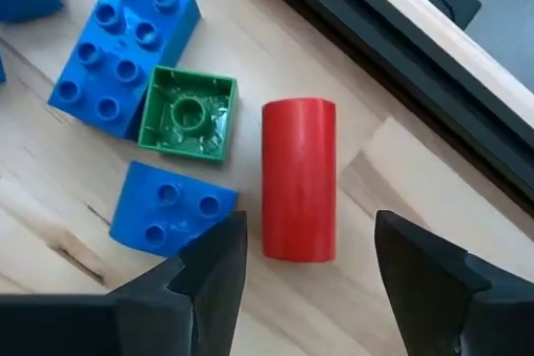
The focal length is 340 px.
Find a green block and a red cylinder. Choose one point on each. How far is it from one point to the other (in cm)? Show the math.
Green block: pixel (186, 112), depth ≈ 13.2 cm
Red cylinder: pixel (299, 178), depth ≈ 12.3 cm
Gap in the image plane ≈ 5.0 cm
Depth gap = 13.2 − 12.3 = 0.9 cm
Total distance = √(gap in the image plane² + depth gap²) = √(5.0² + 0.9²) = 5.1 cm
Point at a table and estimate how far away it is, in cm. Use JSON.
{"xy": [32, 245], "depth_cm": 14.3}
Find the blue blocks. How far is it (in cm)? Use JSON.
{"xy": [123, 43], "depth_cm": 13.0}
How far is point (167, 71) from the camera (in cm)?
12.7
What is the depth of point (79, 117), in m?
0.13
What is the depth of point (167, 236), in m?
0.13
